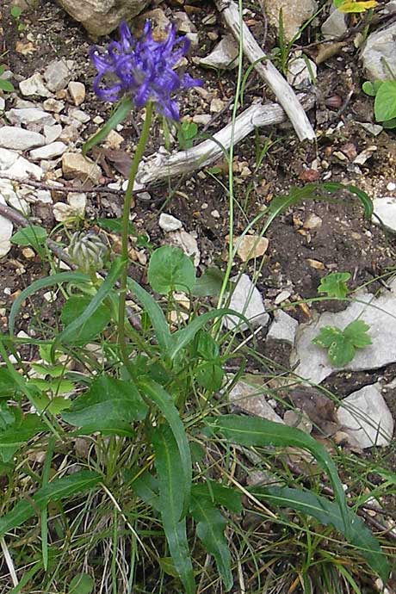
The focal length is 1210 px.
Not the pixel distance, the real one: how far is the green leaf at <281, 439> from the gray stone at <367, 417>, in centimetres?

19.6 centimetres

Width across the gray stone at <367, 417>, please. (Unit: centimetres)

4.3 centimetres

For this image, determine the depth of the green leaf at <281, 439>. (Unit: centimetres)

70.3 centimetres

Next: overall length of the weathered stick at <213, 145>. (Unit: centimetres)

15.8 centimetres

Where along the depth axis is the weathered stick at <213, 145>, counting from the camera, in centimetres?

99.2 centimetres

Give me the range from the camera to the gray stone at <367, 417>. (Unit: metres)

0.884 metres

